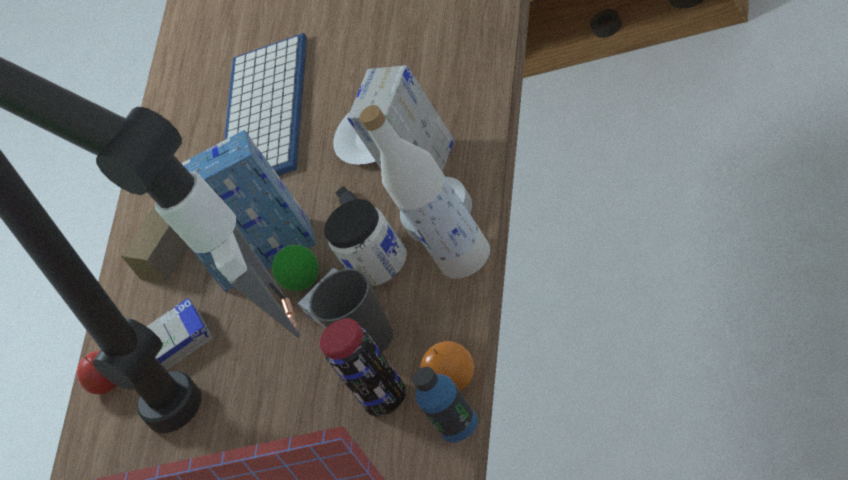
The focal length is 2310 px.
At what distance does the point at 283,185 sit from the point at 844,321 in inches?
43.27

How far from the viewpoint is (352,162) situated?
11.229 feet

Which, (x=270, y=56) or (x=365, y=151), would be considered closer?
(x=365, y=151)

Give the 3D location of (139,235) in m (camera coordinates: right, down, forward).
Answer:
(-0.427, -0.007, 3.461)

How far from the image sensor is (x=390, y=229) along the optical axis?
322.2 cm

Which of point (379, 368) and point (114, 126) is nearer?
point (114, 126)

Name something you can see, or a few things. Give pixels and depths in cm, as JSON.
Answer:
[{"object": "cup", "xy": [351, 303], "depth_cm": 317.4}, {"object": "keyboard", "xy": [269, 100], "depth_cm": 360.8}]

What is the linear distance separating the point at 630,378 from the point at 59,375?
1.306 metres

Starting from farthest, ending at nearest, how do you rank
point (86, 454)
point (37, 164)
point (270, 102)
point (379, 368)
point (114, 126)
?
1. point (37, 164)
2. point (270, 102)
3. point (86, 454)
4. point (379, 368)
5. point (114, 126)

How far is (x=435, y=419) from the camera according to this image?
2.956 meters

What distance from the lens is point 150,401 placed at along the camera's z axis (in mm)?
3214

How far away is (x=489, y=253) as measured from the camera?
3188 millimetres

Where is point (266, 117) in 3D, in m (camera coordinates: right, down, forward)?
(-0.245, -0.190, 3.582)

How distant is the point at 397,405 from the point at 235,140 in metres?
0.474

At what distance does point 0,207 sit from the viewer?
290.3 centimetres

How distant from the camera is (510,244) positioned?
439.1 centimetres

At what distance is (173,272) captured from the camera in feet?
11.356

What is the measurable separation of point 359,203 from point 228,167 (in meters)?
0.192
